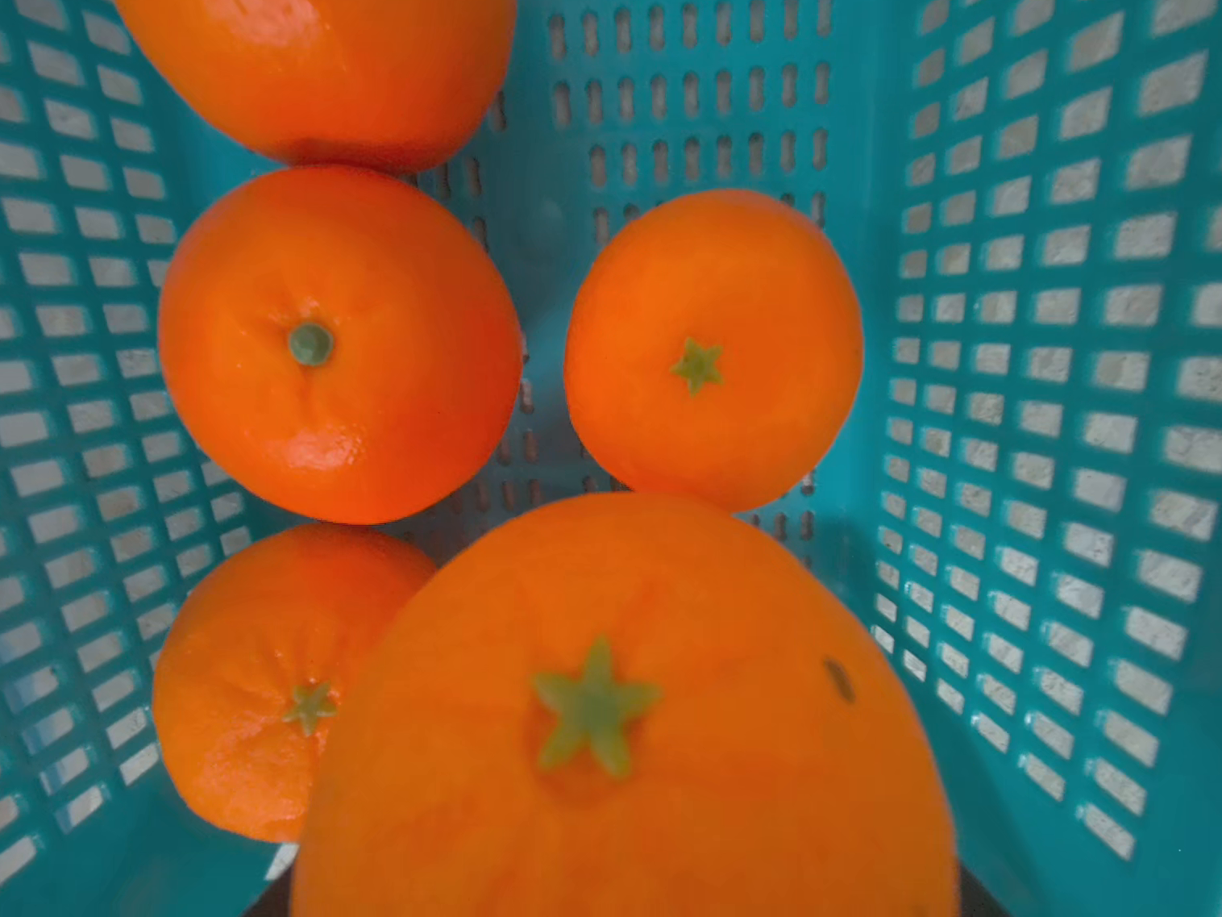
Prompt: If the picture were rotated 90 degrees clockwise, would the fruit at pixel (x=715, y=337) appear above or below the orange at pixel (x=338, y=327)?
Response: below

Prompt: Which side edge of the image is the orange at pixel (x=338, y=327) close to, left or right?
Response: left

